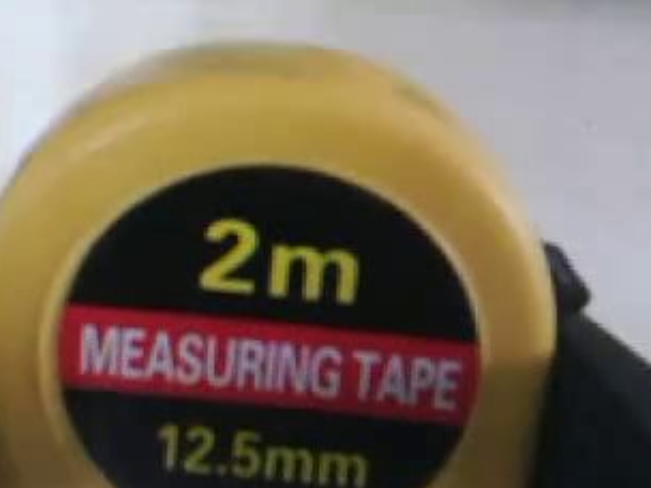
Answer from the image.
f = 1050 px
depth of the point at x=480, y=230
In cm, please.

10.0

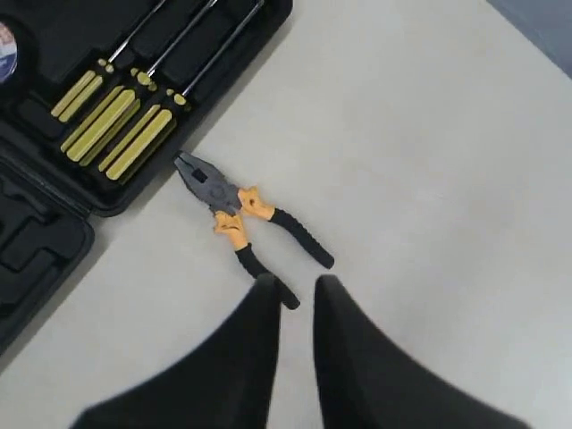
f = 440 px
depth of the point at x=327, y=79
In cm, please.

37.1

